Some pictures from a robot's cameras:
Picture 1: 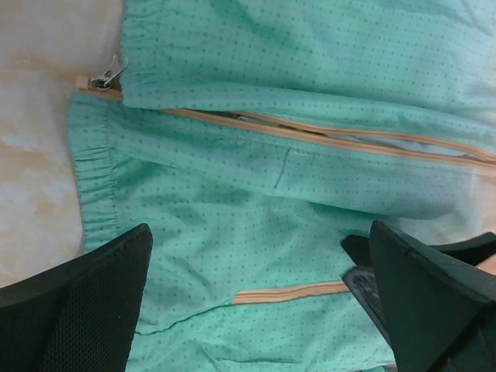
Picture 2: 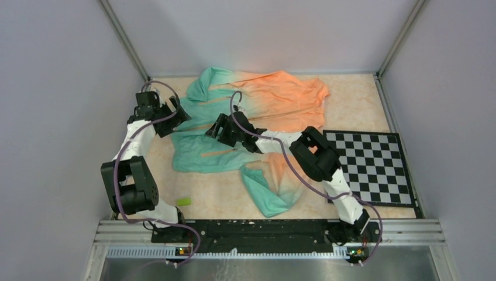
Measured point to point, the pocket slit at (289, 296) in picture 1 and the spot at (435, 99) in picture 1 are 209 mm apart.
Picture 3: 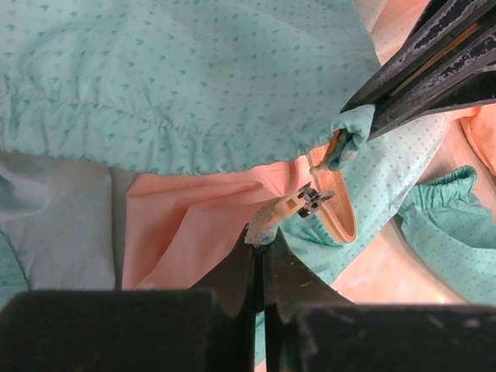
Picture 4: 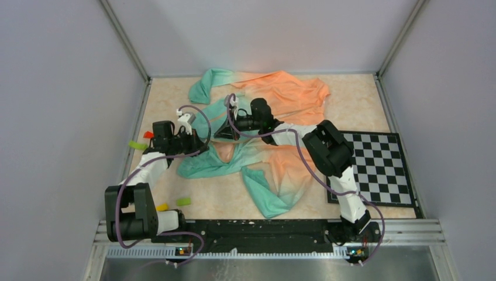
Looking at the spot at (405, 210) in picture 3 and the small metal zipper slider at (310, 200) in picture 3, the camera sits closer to the small metal zipper slider at (310, 200) in picture 3.
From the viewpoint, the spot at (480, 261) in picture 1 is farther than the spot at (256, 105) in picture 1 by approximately 46 mm.
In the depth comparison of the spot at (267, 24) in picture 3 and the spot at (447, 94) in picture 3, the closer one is the spot at (447, 94) in picture 3.
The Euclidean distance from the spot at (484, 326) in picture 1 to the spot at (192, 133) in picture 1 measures 184 mm.
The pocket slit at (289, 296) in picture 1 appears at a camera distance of 304 mm.
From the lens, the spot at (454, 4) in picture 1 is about 288 mm away.
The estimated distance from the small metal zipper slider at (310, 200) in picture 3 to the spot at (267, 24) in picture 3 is 80 mm.
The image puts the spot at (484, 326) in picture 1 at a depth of 70 mm.
